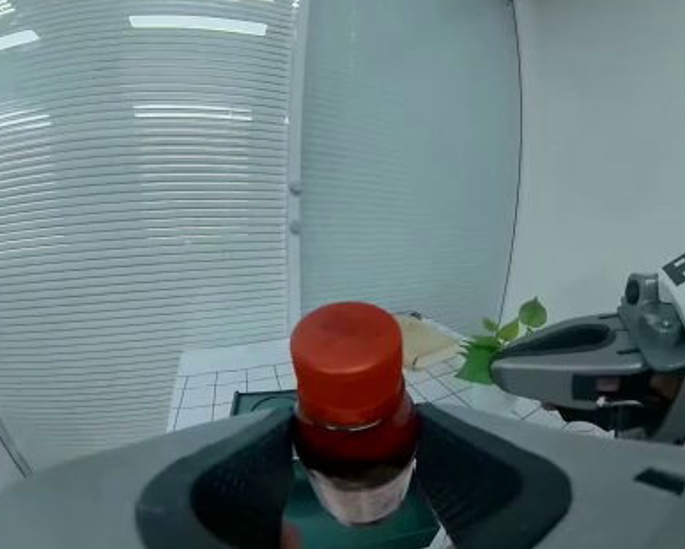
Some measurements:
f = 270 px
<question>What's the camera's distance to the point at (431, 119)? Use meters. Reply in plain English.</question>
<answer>It's 0.841 m away.</answer>
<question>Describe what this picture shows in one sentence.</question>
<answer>A gripper holds a small bottle with a red cap above a white gridded surface, with another gripper and some green leaves to the right and closed blinds behind glass in the background.</answer>
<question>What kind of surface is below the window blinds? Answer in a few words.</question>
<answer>A white surface with a grid of dark lines</answer>
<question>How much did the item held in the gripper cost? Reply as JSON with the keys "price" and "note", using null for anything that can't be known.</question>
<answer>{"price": null, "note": "The price can't be told from the photo."}</answer>
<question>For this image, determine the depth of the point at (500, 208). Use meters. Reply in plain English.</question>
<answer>About 1.092 m from the camera.</answer>
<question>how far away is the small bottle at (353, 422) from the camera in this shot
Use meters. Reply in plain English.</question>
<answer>Roughly 0.084 m from the viewpoint.</answer>
